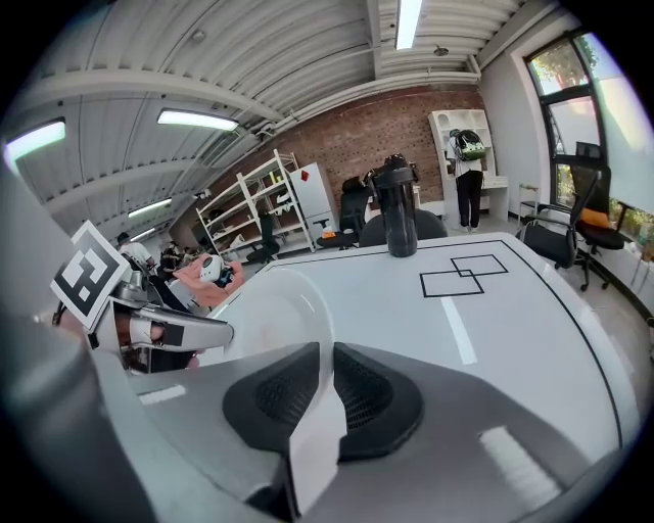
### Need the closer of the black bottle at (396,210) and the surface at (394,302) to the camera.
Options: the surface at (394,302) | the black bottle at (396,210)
the surface at (394,302)

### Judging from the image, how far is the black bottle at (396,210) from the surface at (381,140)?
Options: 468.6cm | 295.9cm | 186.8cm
295.9cm

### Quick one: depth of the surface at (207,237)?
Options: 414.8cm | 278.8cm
414.8cm

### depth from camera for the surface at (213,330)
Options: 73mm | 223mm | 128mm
128mm

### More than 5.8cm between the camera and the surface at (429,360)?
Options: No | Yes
Yes

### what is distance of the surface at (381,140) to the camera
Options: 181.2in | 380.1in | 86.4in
86.4in

